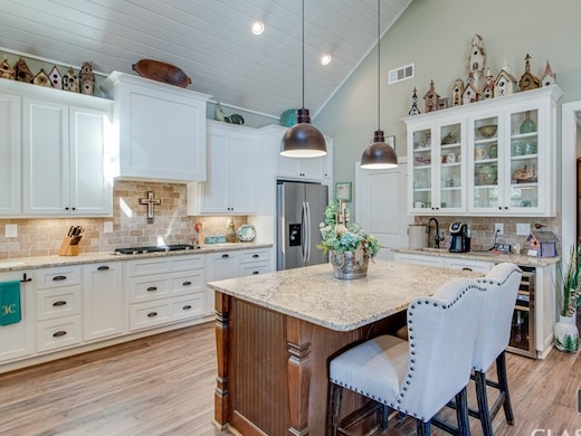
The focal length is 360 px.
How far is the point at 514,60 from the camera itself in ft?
11.9

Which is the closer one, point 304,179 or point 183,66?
point 183,66

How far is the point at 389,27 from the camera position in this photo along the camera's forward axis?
4.85m

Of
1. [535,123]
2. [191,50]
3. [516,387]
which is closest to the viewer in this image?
[516,387]

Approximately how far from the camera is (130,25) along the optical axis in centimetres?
364

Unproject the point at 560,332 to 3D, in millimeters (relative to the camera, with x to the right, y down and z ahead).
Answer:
(2551, 1081, 3233)

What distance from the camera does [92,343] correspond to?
3548 mm

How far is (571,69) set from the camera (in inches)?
130

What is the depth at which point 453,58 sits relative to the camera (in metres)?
4.16

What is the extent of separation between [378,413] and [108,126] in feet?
11.9

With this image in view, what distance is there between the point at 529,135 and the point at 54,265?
4.57m

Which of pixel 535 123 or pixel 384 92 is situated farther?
pixel 384 92

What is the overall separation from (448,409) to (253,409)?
1.35 meters

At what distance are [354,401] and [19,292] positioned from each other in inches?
112

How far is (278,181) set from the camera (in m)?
4.91

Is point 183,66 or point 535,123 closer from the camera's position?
point 535,123

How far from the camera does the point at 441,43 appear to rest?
4.27m

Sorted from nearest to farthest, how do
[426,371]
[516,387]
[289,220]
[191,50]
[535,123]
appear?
[426,371] → [516,387] → [535,123] → [191,50] → [289,220]

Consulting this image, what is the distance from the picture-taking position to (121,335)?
3.72 meters

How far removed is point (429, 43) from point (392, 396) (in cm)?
434

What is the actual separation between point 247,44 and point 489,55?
2.82m

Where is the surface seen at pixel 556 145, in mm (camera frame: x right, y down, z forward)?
(2666, -721, 3388)

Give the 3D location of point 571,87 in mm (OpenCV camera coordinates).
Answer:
(2752, -1275, 3298)
